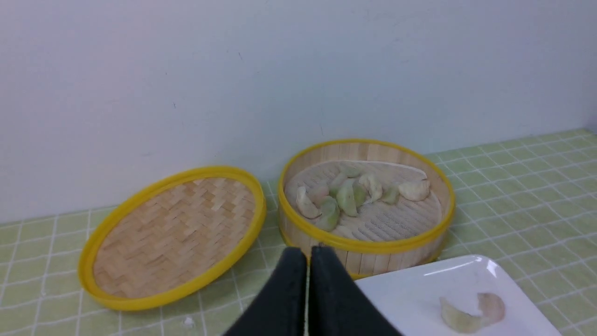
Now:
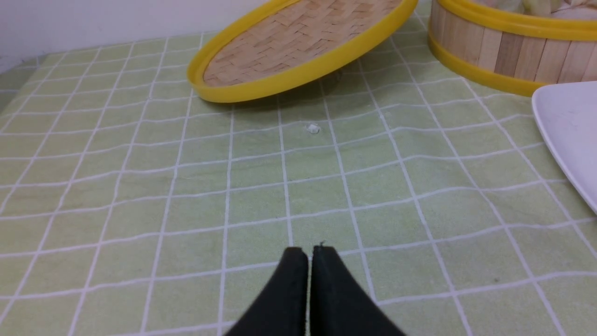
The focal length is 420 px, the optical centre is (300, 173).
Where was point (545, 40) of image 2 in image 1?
[347, 251]
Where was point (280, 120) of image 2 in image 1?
[161, 315]
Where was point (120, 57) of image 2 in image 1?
[8, 241]
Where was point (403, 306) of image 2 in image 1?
out of view
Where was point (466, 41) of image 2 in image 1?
[300, 240]
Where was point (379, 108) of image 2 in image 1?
[240, 298]
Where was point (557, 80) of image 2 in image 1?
[358, 272]
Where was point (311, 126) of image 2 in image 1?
[187, 320]
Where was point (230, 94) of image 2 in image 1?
[119, 305]
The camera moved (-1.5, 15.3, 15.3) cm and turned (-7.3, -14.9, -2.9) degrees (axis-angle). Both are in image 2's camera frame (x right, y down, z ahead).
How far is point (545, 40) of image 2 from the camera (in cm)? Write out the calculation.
Match in image 1: (347, 251)
Lens distortion: small
Without the rotation = (347, 251) rotated by (7.3, 14.9, 2.9) degrees = (459, 205)
Parallax in y = 205 - 40 = 165 px
Pixels from centre = 205 - 173 = 32 px
Depth = (focal length * move down - pixels from centre * move ahead) / parallax = (420 * 15.3 - 32 * 15.3) / 165 = (6426 - 489.6) / 165 = 5936.4 / 165 = 36.0 cm
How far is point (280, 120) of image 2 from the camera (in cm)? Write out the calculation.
Match in image 1: (161, 315)
Lens distortion: small
Without the rotation = (161, 315) rotated by (7.3, 14.9, 2.9) degrees = (272, 248)
Parallax in y = 248 - 120 = 128 px
Pixels from centre = 248 - 173 = 75 px
Depth = (focal length * move down - pixels from centre * move ahead) / parallax = (420 * 15.3 - 75 * 15.3) / 128 = (6426 - 1147.5) / 128 = 5278.5 / 128 = 41.2 cm
